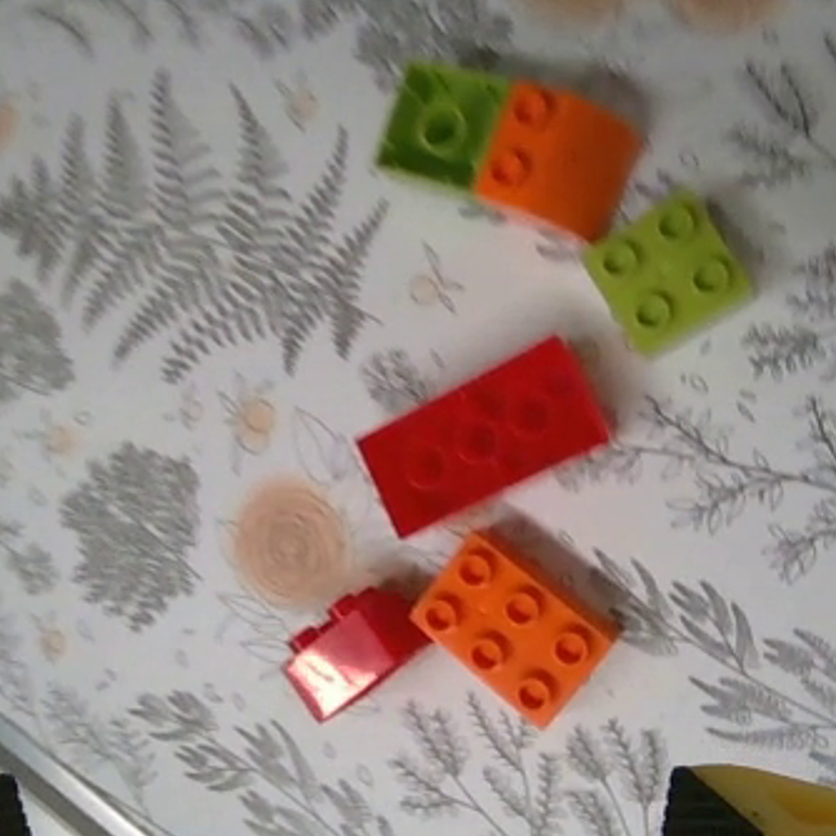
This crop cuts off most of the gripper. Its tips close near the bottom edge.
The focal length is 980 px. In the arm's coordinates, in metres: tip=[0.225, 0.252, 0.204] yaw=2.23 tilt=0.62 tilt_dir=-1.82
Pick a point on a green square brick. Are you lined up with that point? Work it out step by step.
Green square brick: at (664, 271)
Going straight down, the gripper lands at: (622, 596)
Gap right in the picture ~ 0.015 m
Gap up in the picture ~ 0.085 m
Picture right, in the arm's axes = (cos(yaw), sin(yaw)) = (cos(2.23), sin(2.23)) = (-0.612, 0.790)
Picture up, in the arm's axes = (-sin(yaw), cos(yaw)) = (-0.790, -0.612)
Move = gap right * picture right + gap up * picture up = 0.015 * (-0.612, 0.790) + 0.085 * (-0.790, -0.612) = (-0.076, -0.040) m
Goal = tip + move = (0.225, 0.252) + (-0.076, -0.040) = (0.149, 0.212) m
Distance to move = sqrt((-0.076)**2 + (-0.040)**2) = 0.086 m
Lined up (within 0.02 m)? 0.086 >= 0.02, so no
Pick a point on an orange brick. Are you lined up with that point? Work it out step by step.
Orange brick: at (519, 634)
Going straight down, the gripper lands at: (622, 596)
Gap right in the picture ~ -0.025 m
Gap up in the picture ~ -0.009 m
Picture right, in the arm's axes = (cos(yaw), sin(yaw)) = (cos(2.23), sin(2.23)) = (-0.612, 0.790)
Picture up, in the arm's axes = (-sin(yaw), cos(yaw)) = (-0.790, -0.612)
Move = gap right * picture right + gap up * picture up = -0.025 * (-0.612, 0.790) + (-0.009) * (-0.790, -0.612) = (0.022, -0.014) m
Goal = tip + move = (0.225, 0.252) + (0.022, -0.014) = (0.247, 0.238) m
Distance to move = sqrt(0.022**2 + (-0.014)**2) = 0.026 m
Lined up (within 0.02 m)? 0.026 >= 0.02, so no
